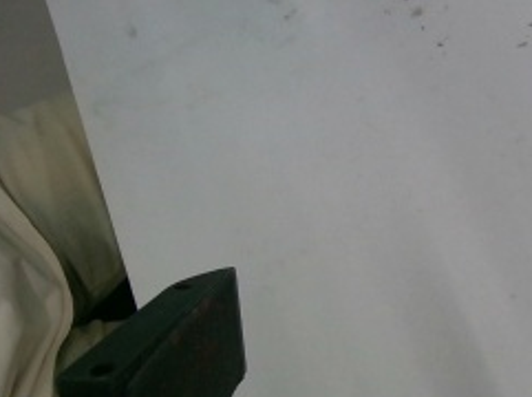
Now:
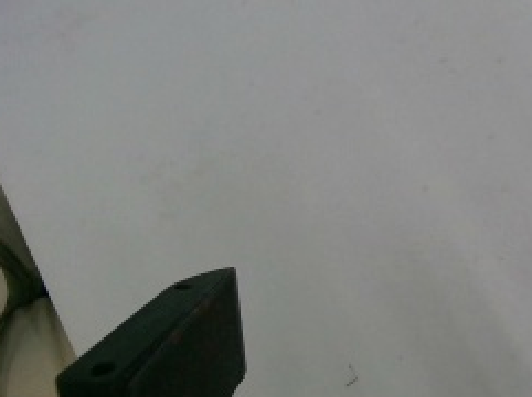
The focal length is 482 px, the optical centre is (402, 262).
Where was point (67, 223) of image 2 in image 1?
hidden
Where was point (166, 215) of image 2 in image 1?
[266, 302]
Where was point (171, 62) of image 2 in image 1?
[291, 162]
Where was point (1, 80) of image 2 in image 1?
[135, 151]
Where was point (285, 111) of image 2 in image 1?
[389, 225]
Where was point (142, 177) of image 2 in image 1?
[249, 263]
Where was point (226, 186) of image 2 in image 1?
[325, 285]
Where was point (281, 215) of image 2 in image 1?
[372, 321]
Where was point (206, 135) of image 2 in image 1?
[313, 234]
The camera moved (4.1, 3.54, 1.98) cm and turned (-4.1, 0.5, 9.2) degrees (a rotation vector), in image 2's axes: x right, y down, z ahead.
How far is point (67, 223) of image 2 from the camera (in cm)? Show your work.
In image 1: hidden, so can't triangulate
Estimated depth ~ 22.1 cm
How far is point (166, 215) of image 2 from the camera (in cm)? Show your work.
In image 1: (266, 302)
Lens distortion: small
With the camera's turn undone = (266, 302) rotated by (4.1, -0.5, -9.2) degrees = (268, 289)
Parallax in x = 268 - 166 = 102 px
Pixels from centre = 268 - 402 = -134 px
Depth = (focal length * move right - pixels from centre * move ahead) / parallax = (482 * 4.1 - (-134) * 1.98) / 102 = (1976.2 - (-265.32)) / 102 = 2241.52 / 102 = 22.0 cm
